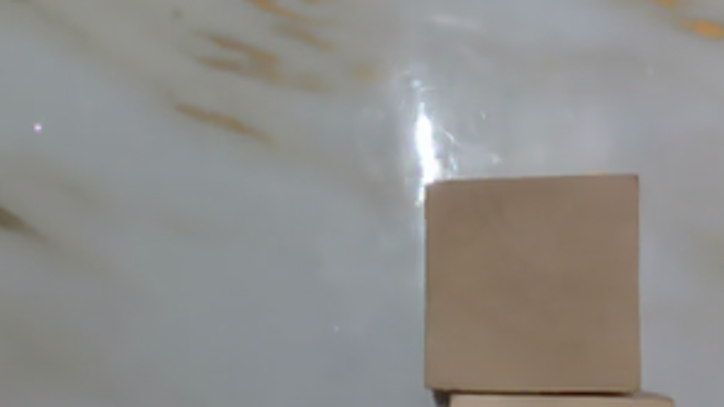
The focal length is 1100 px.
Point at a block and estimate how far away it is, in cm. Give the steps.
Position in the image: (530, 237)
Endpoints: (532, 179), (532, 391)
Size in the image = 391 - 179 = 212 px
Physical size ~ 4.8 cm
Depth = focal length * physical size / size in the image = 1100 * 4.8 / 212 = 24.9 cm
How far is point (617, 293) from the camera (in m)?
0.245
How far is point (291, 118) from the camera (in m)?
0.304
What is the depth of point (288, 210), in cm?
30.3
